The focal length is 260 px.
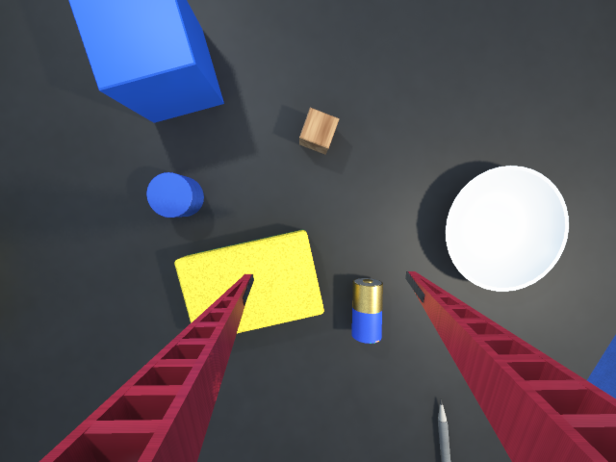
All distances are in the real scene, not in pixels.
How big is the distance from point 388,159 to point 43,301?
13.25 inches

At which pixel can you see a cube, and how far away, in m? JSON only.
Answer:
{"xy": [318, 131], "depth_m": 0.204}

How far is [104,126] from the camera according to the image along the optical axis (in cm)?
22.2

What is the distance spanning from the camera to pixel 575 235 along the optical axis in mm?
244

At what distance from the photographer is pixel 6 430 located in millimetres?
242

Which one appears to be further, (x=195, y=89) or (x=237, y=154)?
(x=237, y=154)

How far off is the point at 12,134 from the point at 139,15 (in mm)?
168

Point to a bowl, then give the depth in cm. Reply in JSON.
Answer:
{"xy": [507, 228], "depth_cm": 23.7}

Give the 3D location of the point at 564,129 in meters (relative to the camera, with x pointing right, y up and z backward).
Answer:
(0.234, 0.092, -0.235)

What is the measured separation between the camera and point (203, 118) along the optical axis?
0.224m

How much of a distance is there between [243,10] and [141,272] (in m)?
0.245

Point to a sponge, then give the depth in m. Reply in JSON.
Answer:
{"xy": [272, 286], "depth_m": 0.213}

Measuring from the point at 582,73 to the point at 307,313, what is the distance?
324 millimetres

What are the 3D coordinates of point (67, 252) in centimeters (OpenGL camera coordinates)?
(-21.4, -1.9, -23.0)

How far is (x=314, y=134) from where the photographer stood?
8.02 inches

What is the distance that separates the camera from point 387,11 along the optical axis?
221 mm

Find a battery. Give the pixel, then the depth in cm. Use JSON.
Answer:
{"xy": [367, 310], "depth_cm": 21.7}

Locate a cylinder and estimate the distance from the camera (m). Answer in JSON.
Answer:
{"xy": [174, 195], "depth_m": 0.203}

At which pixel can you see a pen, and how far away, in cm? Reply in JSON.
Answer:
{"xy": [444, 434], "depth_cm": 24.8}

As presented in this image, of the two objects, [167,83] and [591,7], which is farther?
[591,7]

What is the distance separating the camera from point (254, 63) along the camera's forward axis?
0.725 ft

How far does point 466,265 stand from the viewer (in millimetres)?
230
